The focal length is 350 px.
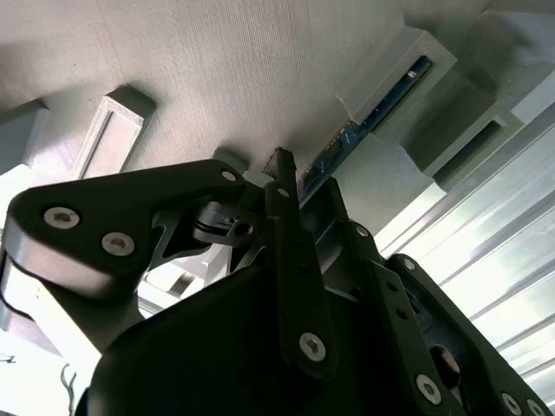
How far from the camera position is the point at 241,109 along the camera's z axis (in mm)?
144

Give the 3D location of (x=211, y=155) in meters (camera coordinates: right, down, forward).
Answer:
(-0.029, -0.022, 0.155)

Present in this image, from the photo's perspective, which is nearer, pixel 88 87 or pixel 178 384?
pixel 178 384

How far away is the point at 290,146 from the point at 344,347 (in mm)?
95

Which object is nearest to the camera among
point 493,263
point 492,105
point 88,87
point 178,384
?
point 178,384

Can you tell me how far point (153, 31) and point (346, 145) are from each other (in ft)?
0.278

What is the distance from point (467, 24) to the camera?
12.5 centimetres

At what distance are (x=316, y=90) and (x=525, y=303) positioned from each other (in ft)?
0.601

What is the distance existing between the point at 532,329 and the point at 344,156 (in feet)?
0.620

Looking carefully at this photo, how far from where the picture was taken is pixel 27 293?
0.070 metres

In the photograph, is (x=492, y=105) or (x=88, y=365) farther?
(x=492, y=105)

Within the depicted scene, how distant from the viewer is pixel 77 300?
0.226ft

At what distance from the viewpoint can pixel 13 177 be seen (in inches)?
6.57

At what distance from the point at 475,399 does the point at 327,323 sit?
0.151 ft

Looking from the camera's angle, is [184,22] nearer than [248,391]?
No

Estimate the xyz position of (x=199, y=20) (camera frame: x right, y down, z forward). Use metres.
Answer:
(-0.029, -0.069, 0.127)

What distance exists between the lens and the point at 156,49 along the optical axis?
5.22 inches

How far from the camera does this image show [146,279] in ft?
0.681

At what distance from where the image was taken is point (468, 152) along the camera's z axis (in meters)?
0.128

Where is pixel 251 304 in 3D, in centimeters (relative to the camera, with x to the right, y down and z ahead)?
(-0.6, 2.2, 7.8)

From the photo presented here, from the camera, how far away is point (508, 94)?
13.9cm

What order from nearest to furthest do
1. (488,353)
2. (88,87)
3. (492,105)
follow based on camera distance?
1. (488,353)
2. (492,105)
3. (88,87)

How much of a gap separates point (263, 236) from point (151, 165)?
0.269ft
